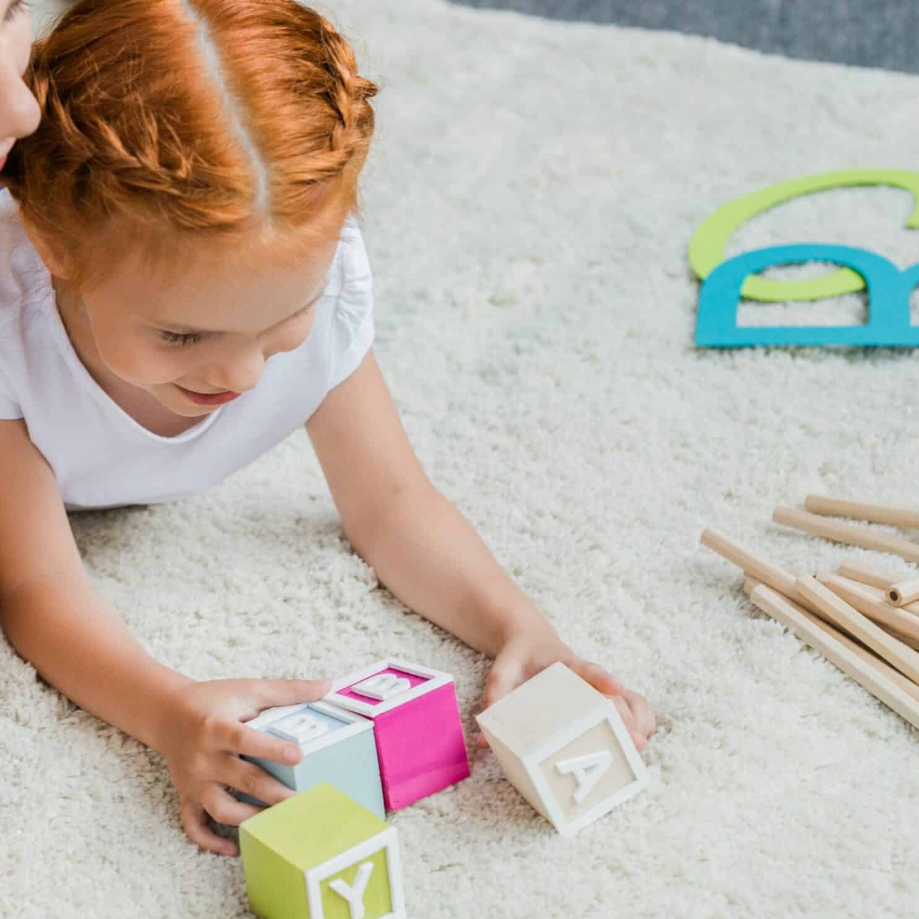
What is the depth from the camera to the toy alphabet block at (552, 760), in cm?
87.4
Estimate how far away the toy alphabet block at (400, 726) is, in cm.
90.4
